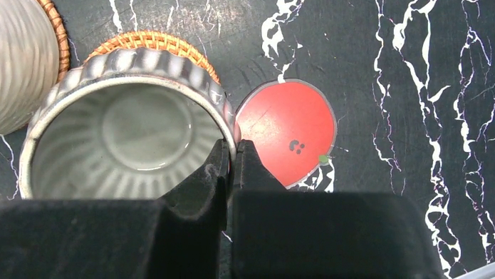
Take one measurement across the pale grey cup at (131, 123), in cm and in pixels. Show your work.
True size ~ 8.0 cm
Opposite edges: (29, 123), (235, 123)
Apparent size = 235 - 29 = 206 px
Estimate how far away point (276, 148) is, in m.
0.236
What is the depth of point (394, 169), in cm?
26.5
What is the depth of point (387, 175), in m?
0.265
